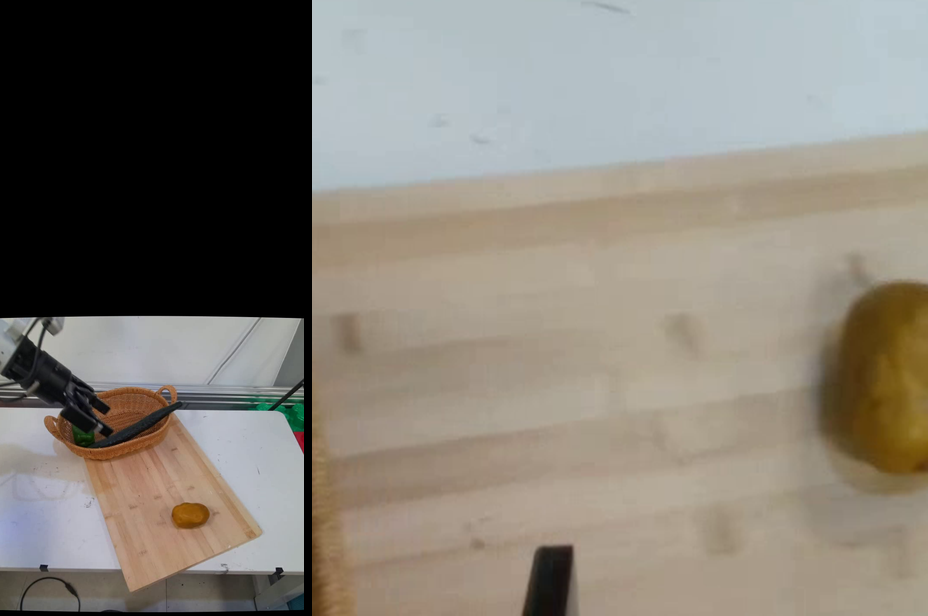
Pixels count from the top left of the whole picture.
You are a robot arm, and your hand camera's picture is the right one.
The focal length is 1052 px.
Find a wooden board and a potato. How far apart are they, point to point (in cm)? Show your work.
Wooden board: at (627, 412), depth ≈ 47.7 cm
Potato: at (909, 376), depth ≈ 44.0 cm
Difference in the image plane ≈ 11.8 cm
Depth difference = 47.7 − 44.0 = 3.7 cm
Straight-line distance = √(difference in the image plane² + depth difference²) = √(11.8² + 3.7²) = 12.4 cm
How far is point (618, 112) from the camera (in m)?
0.580
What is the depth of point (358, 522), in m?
0.438
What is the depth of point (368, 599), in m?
0.424
